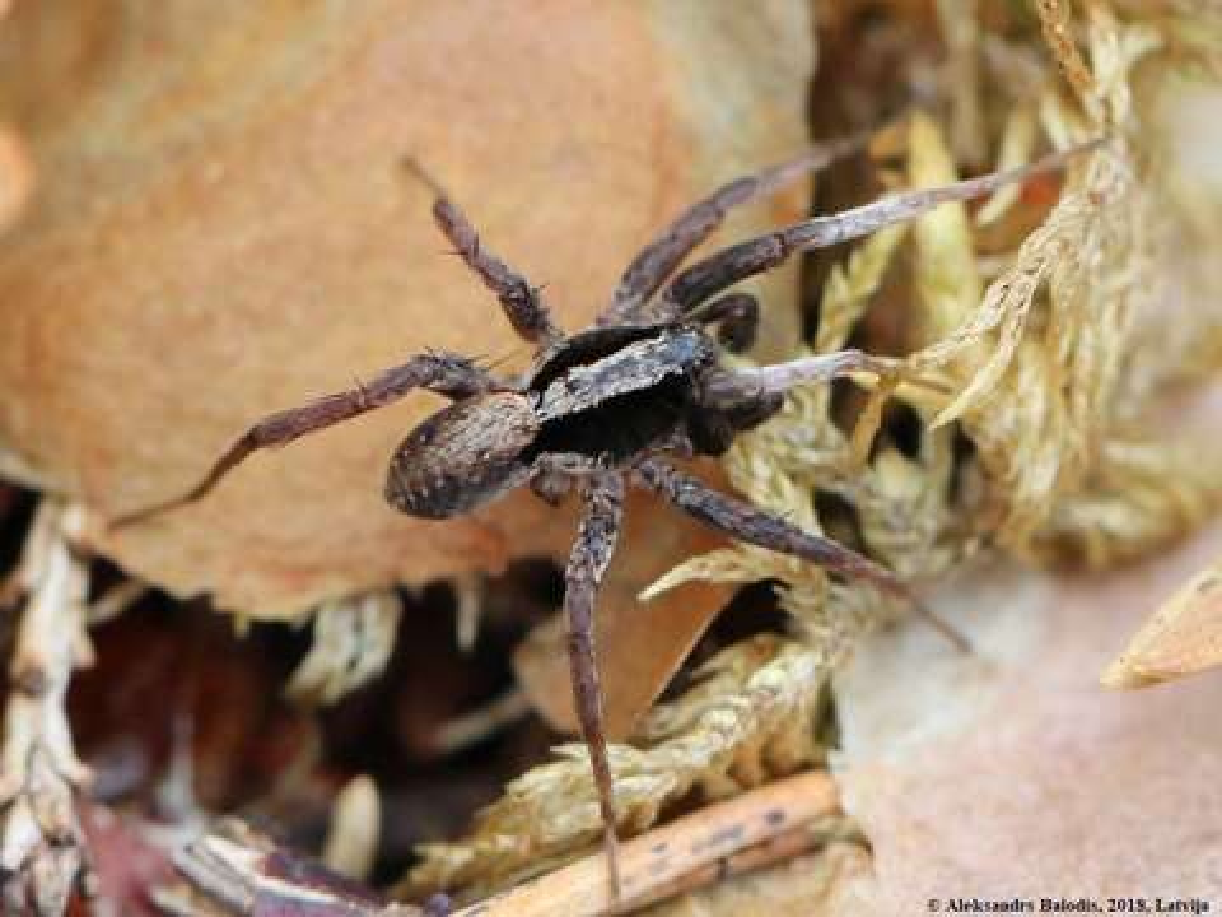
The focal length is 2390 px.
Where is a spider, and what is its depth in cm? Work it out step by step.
Pixel: (619, 398)
Edges: (115, 520), (1070, 154)
Size in pixels = sqrt((1070 - 115)^2 + (520 - 154)^2) = 1023 px
Physical size ≈ 1.9 cm
Depth = focal length * physical size / size in pixels = 2390 * 1.9 / 1023 = 4.4 cm
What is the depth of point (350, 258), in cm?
4.5
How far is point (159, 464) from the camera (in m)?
0.04
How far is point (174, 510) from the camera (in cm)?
4.4
